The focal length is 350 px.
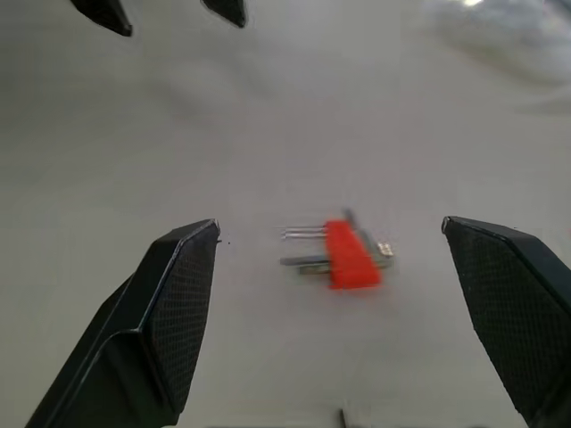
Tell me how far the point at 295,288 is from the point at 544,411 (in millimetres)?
140

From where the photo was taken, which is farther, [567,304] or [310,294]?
[310,294]

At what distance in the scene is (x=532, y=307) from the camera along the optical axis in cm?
6.5

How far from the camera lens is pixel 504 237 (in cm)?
7.5

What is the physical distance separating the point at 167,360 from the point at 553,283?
0.233ft

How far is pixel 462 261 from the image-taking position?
0.303 ft

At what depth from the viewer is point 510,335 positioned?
71 millimetres

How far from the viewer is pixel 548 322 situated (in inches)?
2.40

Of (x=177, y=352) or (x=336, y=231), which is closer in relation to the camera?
(x=177, y=352)

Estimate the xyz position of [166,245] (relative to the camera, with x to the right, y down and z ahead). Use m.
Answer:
(-0.025, 0.007, 0.075)

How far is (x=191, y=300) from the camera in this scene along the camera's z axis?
77 mm

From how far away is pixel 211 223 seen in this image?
3.89 inches

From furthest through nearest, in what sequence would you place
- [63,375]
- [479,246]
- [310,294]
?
[310,294], [479,246], [63,375]

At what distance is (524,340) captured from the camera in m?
0.067

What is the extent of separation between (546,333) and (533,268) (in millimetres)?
12

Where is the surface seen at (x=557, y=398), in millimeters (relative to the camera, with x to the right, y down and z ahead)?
(49, 33, 62)

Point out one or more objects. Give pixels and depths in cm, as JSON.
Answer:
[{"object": "holder", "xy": [350, 254], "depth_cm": 22.0}]

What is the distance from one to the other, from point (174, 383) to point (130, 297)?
0.062ft
